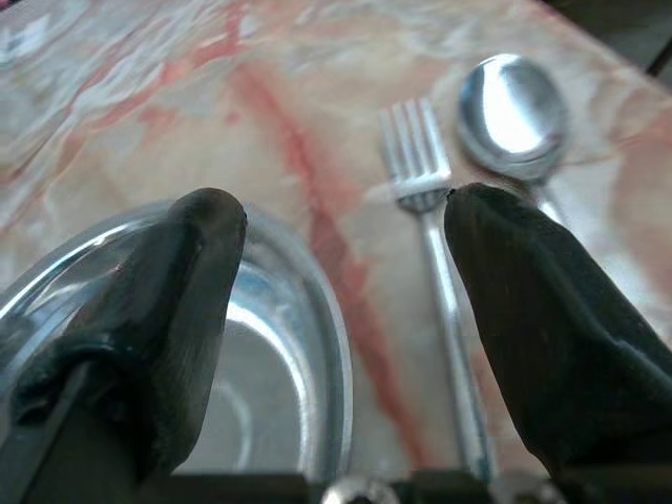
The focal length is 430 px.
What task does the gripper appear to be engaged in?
Handling tableware on a table
The point at (155, 297) nearer to the lens than the fork at (420, 158)?
Yes
What's the straight distance from the spoon at (513, 105) over to the fork at (420, 158) in mm? Tell me briefly.
~41 millimetres
Estimate how far from the lens the point at (102, 186) is. I need it in mm. Tell me briefly.
Roughly 268 millimetres.
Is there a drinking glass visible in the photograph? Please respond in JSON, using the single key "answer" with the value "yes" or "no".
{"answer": "no"}
depth from camera for the spoon at (513, 105)
I need it in mm. Answer in a sentence.
The spoon at (513, 105) sits about 164 millimetres away.
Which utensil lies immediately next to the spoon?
The fork
